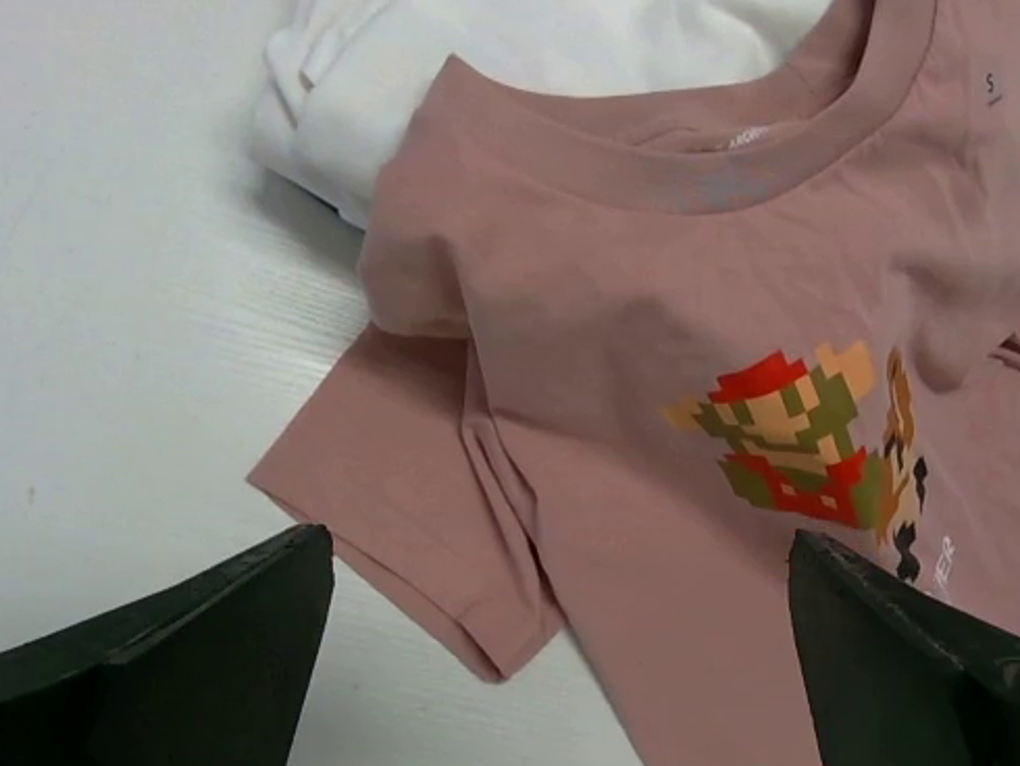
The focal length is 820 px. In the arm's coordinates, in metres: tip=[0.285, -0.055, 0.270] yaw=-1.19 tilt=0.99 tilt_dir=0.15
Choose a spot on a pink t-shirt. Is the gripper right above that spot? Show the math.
Pink t-shirt: at (696, 325)
Where the gripper would land: (408, 522)
Gap right in the image ≈ 0.091 m
Gap up in the image ≈ 0.074 m
Image right, in the arm's axes = (cos(yaw), sin(yaw)) = (cos(-1.19), sin(-1.19)) = (0.372, -0.928)
Image up, in the arm's axes = (-sin(yaw), cos(yaw)) = (0.928, 0.372)
Move = gap right * image right + gap up * image up = 0.091 * (0.372, -0.928) + 0.074 * (0.928, 0.372) = (0.103, -0.057) m
Target = tip + move = (0.285, -0.055) + (0.103, -0.057) = (0.388, -0.112) m
Length of the move = sqrt(0.103^2 + (-0.057)^2) = 0.118 m
Lined up (within 0.02 m)? 0.118 >= 0.02, so no
